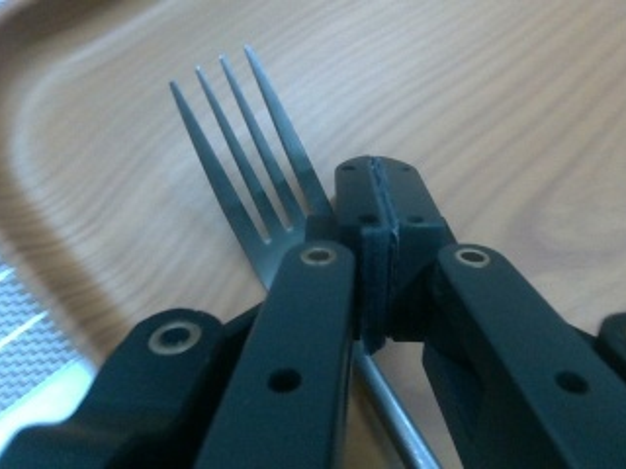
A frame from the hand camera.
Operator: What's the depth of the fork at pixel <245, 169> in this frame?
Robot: 0.105 m
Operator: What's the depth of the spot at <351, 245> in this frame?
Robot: 0.082 m
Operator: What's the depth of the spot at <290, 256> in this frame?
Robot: 0.078 m
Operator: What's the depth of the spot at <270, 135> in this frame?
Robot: 0.109 m
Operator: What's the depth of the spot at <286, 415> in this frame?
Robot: 0.048 m
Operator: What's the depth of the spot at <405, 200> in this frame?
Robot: 0.086 m
